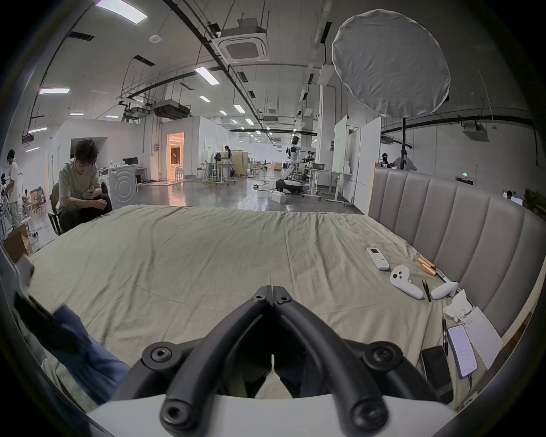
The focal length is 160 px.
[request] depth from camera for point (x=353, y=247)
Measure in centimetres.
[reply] 59.7 centimetres
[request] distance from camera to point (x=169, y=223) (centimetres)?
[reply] 71.2 centimetres
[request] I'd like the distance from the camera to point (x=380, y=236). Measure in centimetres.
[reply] 69.1 centimetres
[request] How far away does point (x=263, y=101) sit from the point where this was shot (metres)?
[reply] 6.317 metres
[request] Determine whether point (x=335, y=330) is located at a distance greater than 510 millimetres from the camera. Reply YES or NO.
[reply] NO
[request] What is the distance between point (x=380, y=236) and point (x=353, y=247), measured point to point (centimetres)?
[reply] 23.5 centimetres
